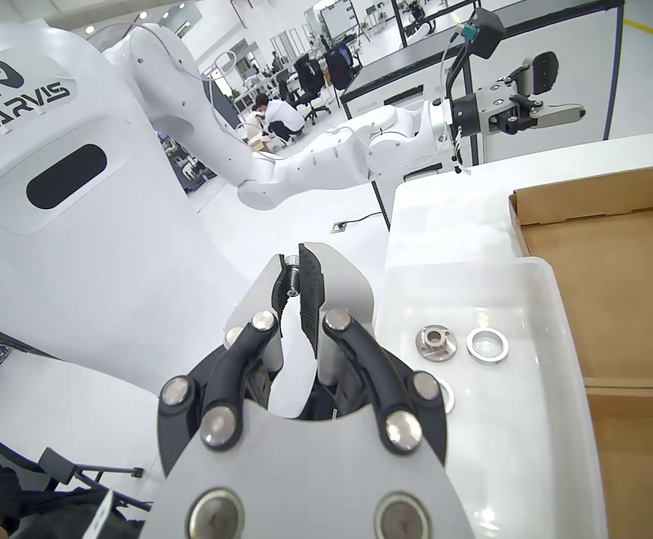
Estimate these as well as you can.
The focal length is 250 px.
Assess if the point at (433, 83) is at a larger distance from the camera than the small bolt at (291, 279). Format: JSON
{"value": true}

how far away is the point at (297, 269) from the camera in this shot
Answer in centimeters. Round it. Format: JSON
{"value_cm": 12}

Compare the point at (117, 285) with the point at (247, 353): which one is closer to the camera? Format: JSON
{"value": "point at (247, 353)"}

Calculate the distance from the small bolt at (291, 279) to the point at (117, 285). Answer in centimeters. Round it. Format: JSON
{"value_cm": 21}

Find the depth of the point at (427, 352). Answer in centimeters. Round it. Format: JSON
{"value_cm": 36}

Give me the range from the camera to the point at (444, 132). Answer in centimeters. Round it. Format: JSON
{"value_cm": 34}

